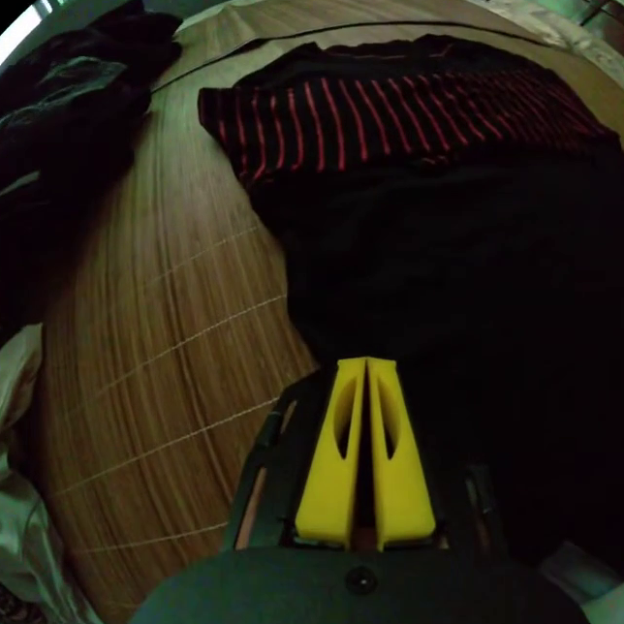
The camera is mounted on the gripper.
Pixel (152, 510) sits seven inches from the camera.
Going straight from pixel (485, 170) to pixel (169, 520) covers seventeen inches.
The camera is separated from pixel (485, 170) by eight inches.
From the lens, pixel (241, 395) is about eight inches away.
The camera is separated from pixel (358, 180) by nine inches.
